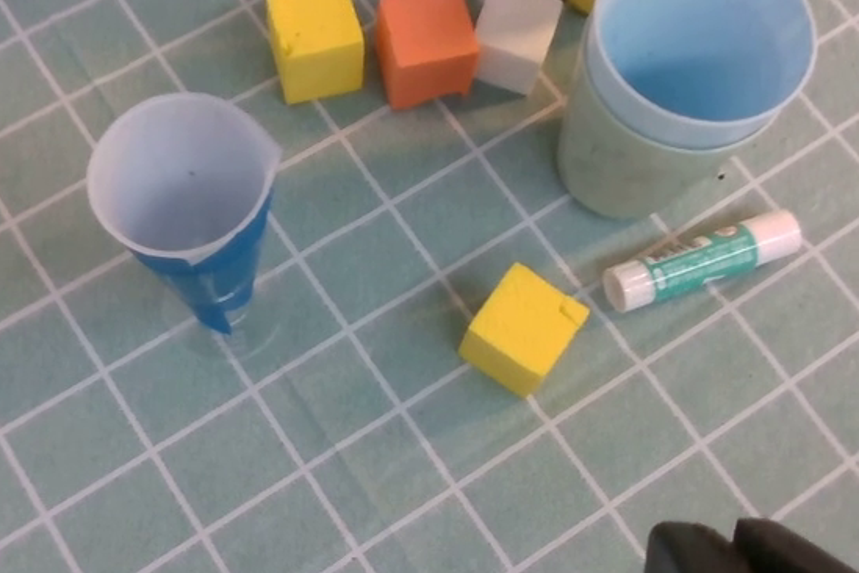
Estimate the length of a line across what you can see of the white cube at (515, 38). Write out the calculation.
Actual span ≈ 3.3 cm
Edge pixels: (476, 24), (548, 50)
Span in pixels = √((548 - 476)² + (50 - 24)²) = 77 px
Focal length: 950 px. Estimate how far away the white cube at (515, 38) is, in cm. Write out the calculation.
Distance from the camera = focal length · actual span / span in pixels = 950 · 3.3 / 77 = 40.7 cm
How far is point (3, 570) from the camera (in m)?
0.372
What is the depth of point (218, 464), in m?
0.386
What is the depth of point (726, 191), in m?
0.431
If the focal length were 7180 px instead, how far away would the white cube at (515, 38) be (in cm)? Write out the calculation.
Distance from the camera = focal length · actual span / span in pixels = 7180 · 3.3 / 77 = 307.7 cm
